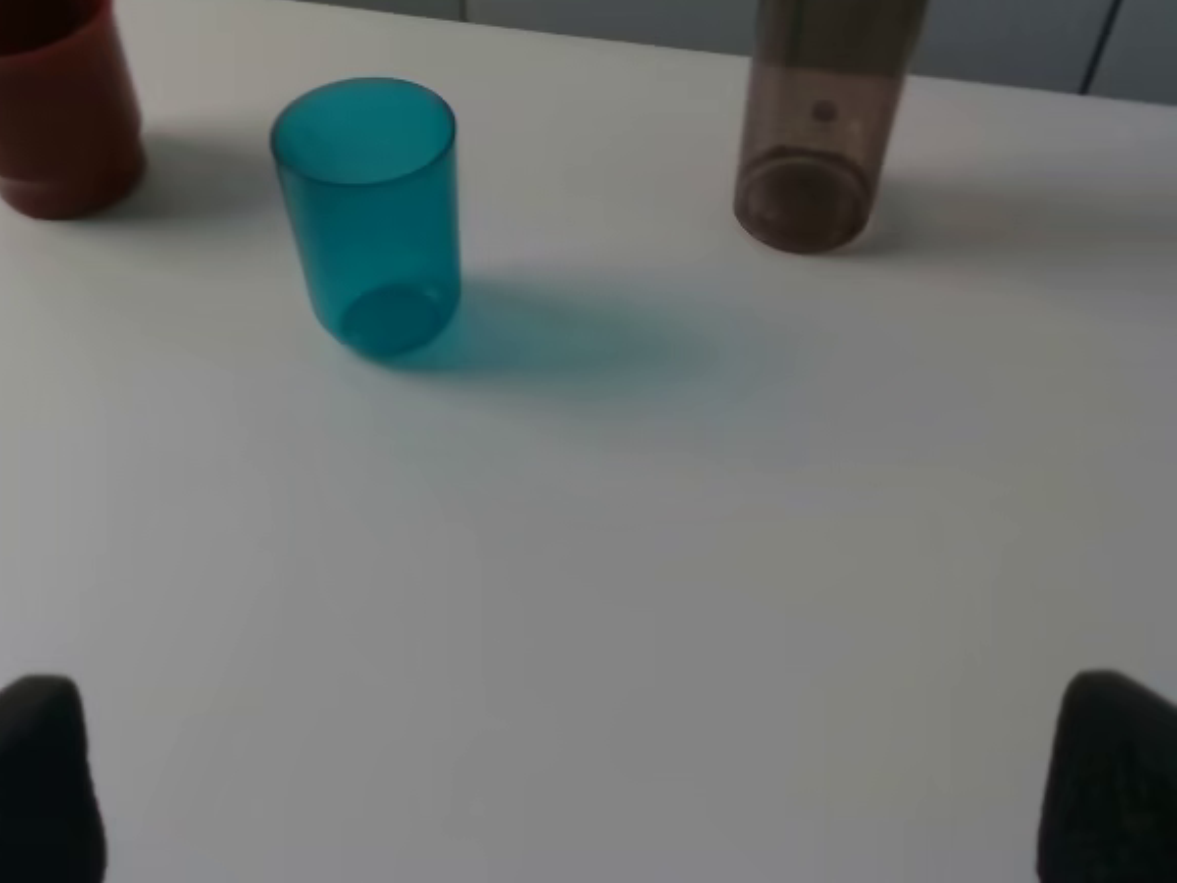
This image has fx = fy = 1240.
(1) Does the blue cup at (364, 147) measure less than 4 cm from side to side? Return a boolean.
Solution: false
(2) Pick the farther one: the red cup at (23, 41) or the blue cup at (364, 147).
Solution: the red cup
